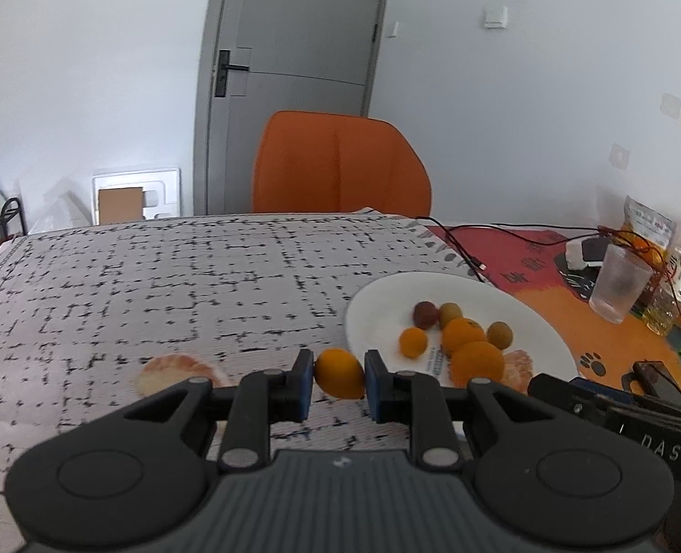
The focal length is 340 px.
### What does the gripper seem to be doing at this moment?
It seems to be picking up or moving a small round orange fruit held between its fingers.

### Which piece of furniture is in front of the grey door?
An orange chair is in front of the grey door, on the far side of the table.

### From this vantage point, how far off is the small orange kumquat located at (339, 374) (millimetres)? Digits only.
131

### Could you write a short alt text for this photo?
A black robotic gripper holds a small orange fruit above a patterned tabletop, with a white plate of fruit nearby.

### Estimate how far from the lens point (454, 230) is. Measure in millimetres. Digits only.
608

